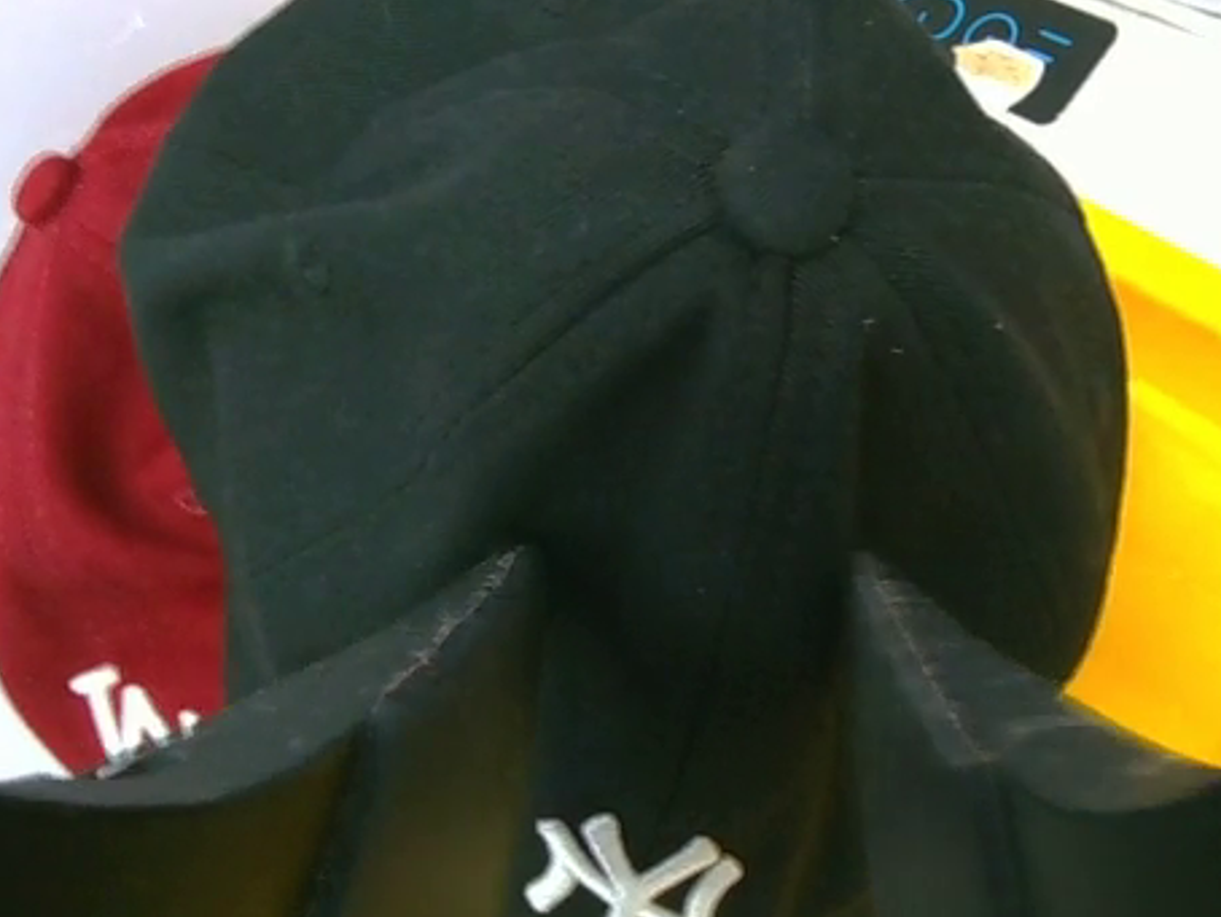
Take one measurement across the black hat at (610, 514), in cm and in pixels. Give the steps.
Real span ≈ 13.5 cm
Edge pixels: (230, 615), (1125, 379)
Span in pixels = √((1125 − 230)² + (615 − 379)²) = 926 px
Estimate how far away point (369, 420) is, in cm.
13.5
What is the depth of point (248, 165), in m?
0.16
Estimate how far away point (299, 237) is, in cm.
14.2
